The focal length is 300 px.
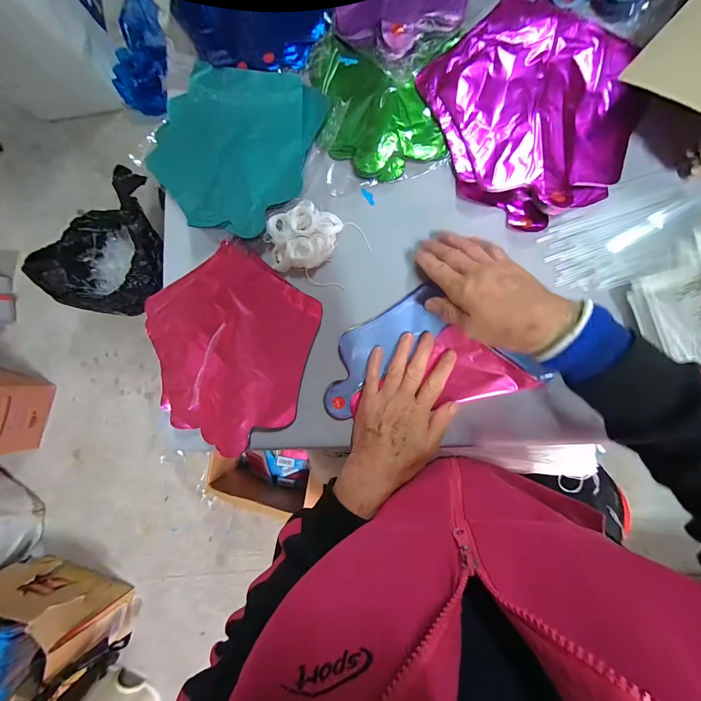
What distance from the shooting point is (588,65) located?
35.0cm

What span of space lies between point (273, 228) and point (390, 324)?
0.654ft

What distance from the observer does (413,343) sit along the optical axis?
35.9cm

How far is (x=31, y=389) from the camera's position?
118.8 centimetres

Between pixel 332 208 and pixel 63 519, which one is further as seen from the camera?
pixel 63 519

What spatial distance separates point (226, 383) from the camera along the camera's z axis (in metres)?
0.383

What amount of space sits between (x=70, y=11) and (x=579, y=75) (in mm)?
1730

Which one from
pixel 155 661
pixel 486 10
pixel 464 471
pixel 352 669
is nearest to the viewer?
pixel 352 669

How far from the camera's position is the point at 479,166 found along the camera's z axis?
1.172 ft

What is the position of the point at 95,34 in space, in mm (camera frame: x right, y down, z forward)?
(-1004, -1245, 1163)

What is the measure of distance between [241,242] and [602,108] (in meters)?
0.468

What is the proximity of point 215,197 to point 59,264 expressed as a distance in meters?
0.866

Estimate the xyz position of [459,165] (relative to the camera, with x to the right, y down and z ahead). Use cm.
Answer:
(13.7, -23.1, 36.9)

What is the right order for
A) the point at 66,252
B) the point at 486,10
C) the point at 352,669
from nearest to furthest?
the point at 352,669 → the point at 486,10 → the point at 66,252

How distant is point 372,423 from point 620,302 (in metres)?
0.307

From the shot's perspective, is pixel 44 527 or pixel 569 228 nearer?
pixel 569 228

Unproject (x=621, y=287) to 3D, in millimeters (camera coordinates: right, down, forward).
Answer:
(301, -70, 328)

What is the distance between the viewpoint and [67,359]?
129.5 cm

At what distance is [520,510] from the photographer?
0.282 meters

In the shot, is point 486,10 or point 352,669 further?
point 486,10

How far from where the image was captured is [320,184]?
0.391 metres

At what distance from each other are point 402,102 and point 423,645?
52.1cm

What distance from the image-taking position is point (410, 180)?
0.378 m
